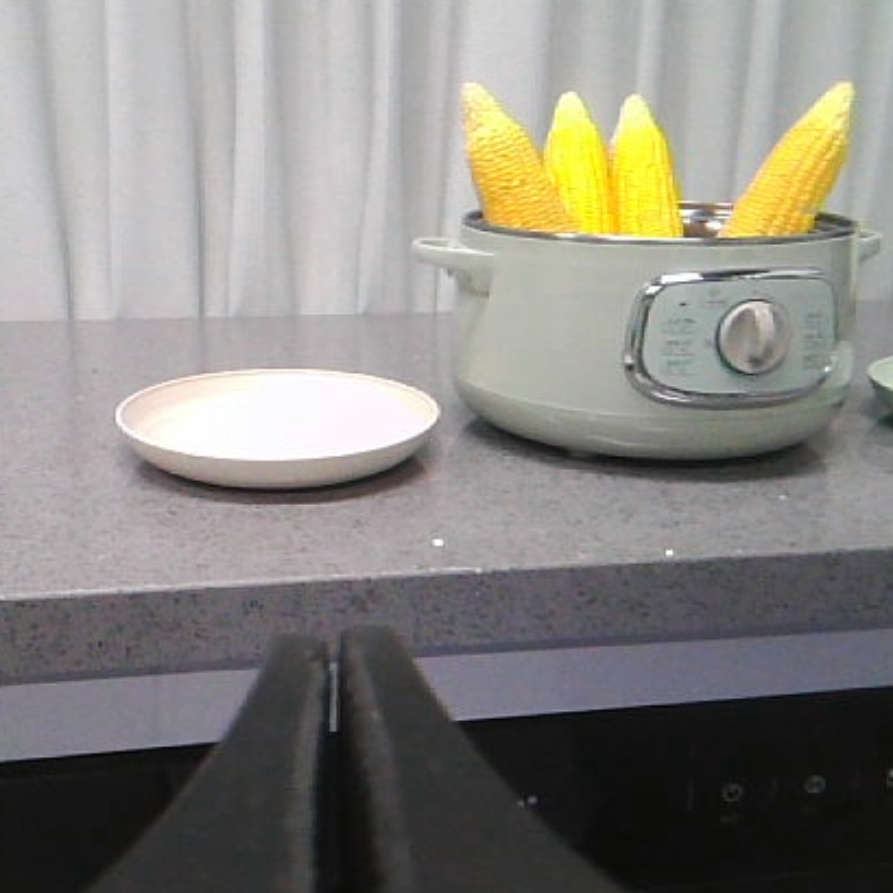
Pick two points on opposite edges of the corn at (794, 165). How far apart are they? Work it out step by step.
Physical size ≈ 4.2 cm
Opposite edges: (774, 151), (830, 189)
Apparent size = √((830 − 774)² + (189 − 151)²) = 68 px
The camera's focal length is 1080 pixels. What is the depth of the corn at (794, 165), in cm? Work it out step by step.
Depth = focal length × physical size ÷ apparent size = 1080 × 4.2 ÷ 68 = 66.7 cm
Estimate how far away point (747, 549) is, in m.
0.523
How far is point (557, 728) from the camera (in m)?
0.547
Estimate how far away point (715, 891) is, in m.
0.590
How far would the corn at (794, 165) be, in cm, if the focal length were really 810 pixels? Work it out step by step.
Depth = focal length × physical size ÷ apparent size = 810 × 4.2 ÷ 68 = 50.0 cm
